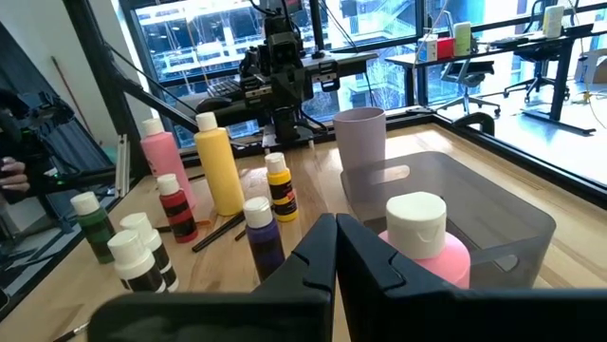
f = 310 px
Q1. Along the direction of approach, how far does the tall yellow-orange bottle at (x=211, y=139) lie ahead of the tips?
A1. Around 0.342m forward.

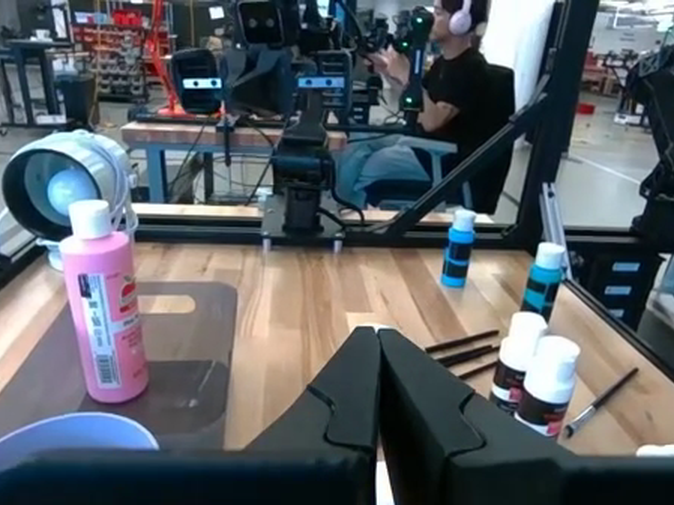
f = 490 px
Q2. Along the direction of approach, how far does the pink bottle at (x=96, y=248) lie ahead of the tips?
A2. Around 0.242m forward.

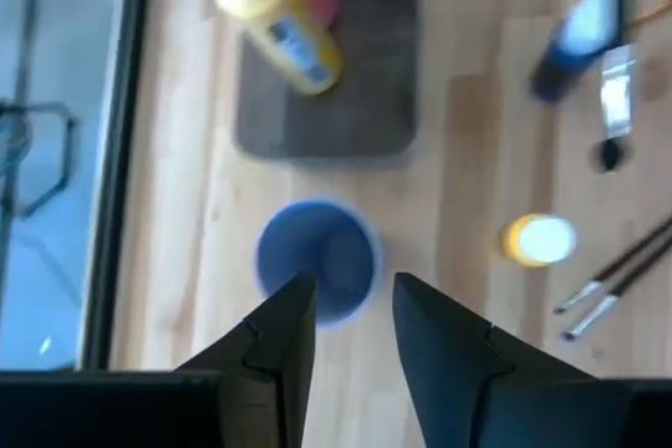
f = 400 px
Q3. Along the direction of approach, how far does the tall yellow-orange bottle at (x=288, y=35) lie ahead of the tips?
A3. Around 0.204m forward.

